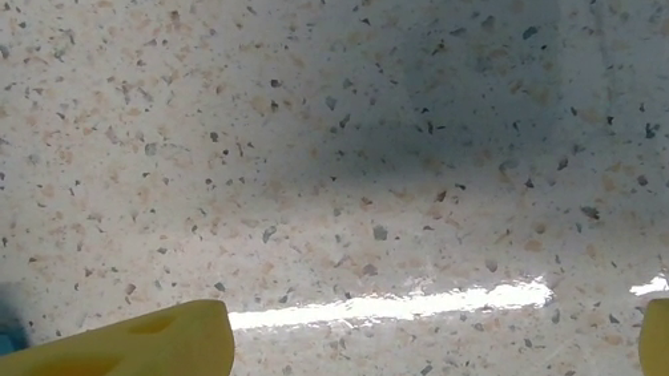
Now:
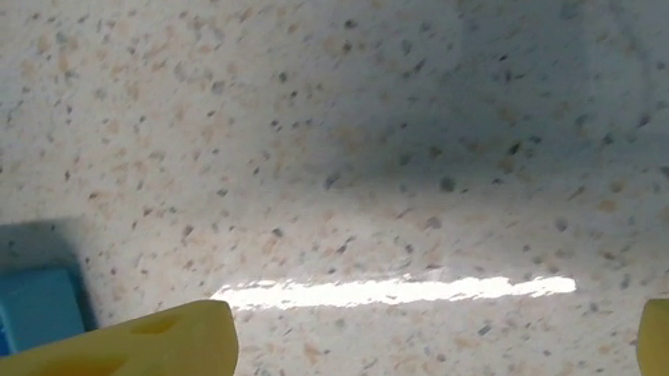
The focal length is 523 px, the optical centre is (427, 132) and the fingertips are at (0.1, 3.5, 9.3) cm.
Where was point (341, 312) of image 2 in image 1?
[288, 359]
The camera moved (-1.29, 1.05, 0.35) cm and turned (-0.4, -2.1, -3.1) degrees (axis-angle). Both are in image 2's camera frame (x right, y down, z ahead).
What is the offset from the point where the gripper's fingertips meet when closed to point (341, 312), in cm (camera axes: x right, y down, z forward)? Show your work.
In image 1: (288, 359)
Lens distortion: small
Without the rotation = (288, 359) rotated by (0.4, 2.1, 3.1) degrees = (297, 345)
Parallax in x = 297 - 341 = -44 px
Pixels from centre = 297 - 427 = -130 px
Depth = (focal length * move right - pixels from centre * move ahead) / parallax = (523 * (-1.29) - (-130) * 0.35) / (-44) = (-674.67 - (-45.5)) / (-44) = -629.17 / (-44) = 14.3 cm
Right of the camera = (x - centre x) * depth / focal length = (341 - 427) * 14.3 / 523 = -2.4 cm
Down from the camera = (y - centre y) * depth / focal length = (312 - 132) * 14.3 / 523 = 4.9 cm
From the fingertips = (right, down, depth) - fingertips = (-2.4, 4.9, 14.3) - (0.1, 3.5, 9.3) = (-2.5, 1.4, 5.0) cm
Is that point where the fingertips would close? no
